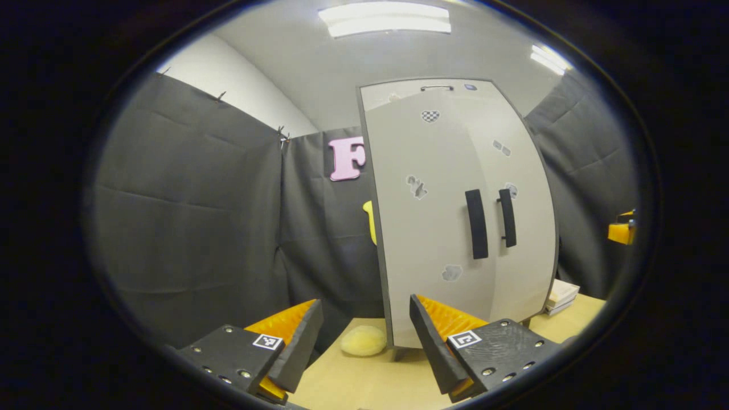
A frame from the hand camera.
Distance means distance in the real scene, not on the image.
How far off is point column 337, row 256 from point column 299, row 276?
16.6 cm
Camera-to-point column 299, row 276 range?
57.0 cm
How far off is point column 446, row 330 from whoever took this picture?
7.3 cm
How far is point column 281, row 331 from where the picture was taken?
7.4 cm
